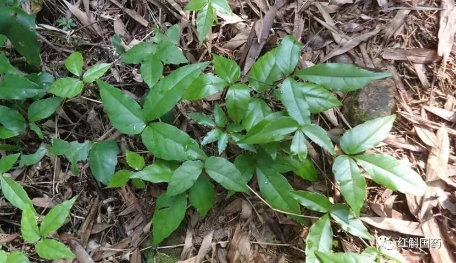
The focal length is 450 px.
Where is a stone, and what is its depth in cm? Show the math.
Pixel: (370, 101)
Endpoints: (344, 116), (395, 88)
Size in the image = √((395 − 344)² + (116 − 88)²) = 58 px
Real size ≈ 6.2 cm
Depth = focal length × real size / size in the image = 450 × 6.2 / 58 = 48.1 cm
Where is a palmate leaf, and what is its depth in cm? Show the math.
Pixel: (340, 76)
Endpoints: (296, 74), (389, 76)
Size in the image = √((389 − 296)² + (76 − 74)²) = 93 px
Real size ≈ 9.0 cm
Depth = focal length × real size / size in the image = 450 × 9.0 / 93 = 43.5 cm
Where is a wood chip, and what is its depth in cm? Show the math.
Pixel: (395, 225)
Endpoints: (359, 218), (422, 231)
Size in the image = √((422 − 359)² + (231 − 218)²) = 64 px
Real size ≈ 6.5 cm
Depth = focal length × real size / size in the image = 450 × 6.5 / 64 = 45.7 cm
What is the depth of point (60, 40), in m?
0.533
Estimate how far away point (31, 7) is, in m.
0.530
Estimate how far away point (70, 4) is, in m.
0.533
